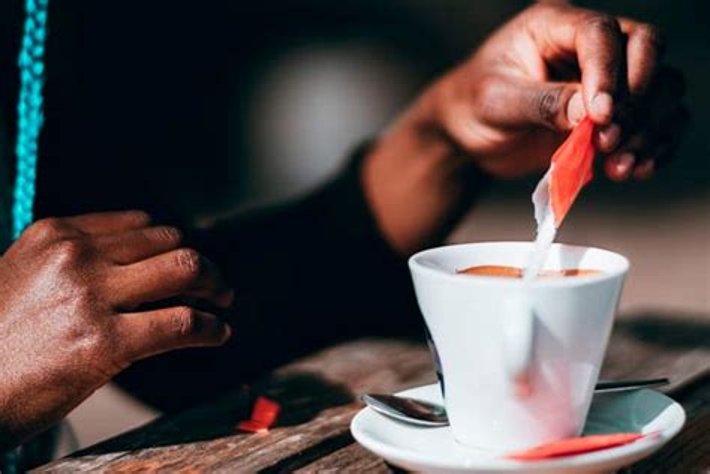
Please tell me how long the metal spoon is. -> Measured along its longest side, the metal spoon is about 118 mm.
